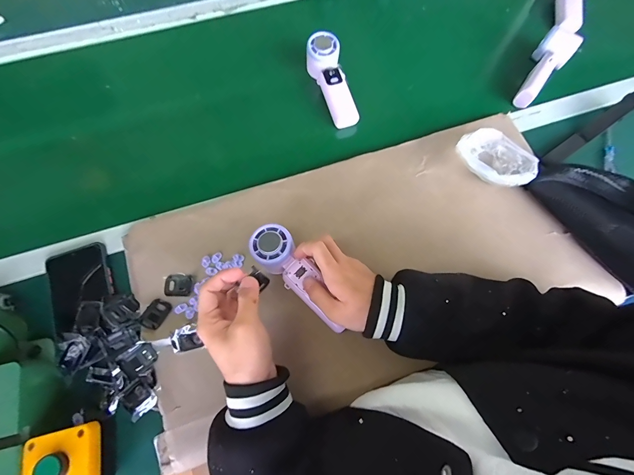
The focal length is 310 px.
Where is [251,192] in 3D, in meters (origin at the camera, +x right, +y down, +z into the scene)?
(-0.099, -0.068, 0.469)

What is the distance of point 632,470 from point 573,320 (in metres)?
0.174

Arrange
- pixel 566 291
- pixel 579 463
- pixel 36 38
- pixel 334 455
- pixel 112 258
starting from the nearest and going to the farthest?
pixel 579 463 → pixel 334 455 → pixel 566 291 → pixel 112 258 → pixel 36 38

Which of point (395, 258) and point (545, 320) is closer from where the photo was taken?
point (545, 320)

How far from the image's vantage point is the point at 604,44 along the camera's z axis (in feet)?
2.735

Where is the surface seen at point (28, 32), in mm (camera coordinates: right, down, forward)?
(-546, -388, 587)

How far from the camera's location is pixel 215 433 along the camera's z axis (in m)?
0.304

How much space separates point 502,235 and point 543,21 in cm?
50.3

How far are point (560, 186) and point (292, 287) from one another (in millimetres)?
416

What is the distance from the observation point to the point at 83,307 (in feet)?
1.340

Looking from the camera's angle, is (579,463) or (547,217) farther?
(547,217)

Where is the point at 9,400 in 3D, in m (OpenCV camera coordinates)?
(-0.333, 0.176, 0.337)

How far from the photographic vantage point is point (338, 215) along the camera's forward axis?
49.7cm

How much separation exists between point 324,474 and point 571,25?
84.2 cm

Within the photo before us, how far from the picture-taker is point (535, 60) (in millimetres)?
590

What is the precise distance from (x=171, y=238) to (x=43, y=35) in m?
0.506

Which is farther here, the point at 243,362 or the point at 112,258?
the point at 112,258

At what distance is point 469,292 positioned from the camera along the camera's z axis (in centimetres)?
37.5

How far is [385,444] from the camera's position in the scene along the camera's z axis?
0.253 meters

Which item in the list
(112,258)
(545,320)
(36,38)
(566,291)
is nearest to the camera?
(545,320)

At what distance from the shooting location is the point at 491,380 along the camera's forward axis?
0.266 meters

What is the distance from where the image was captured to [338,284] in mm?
353

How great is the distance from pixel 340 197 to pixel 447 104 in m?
0.416
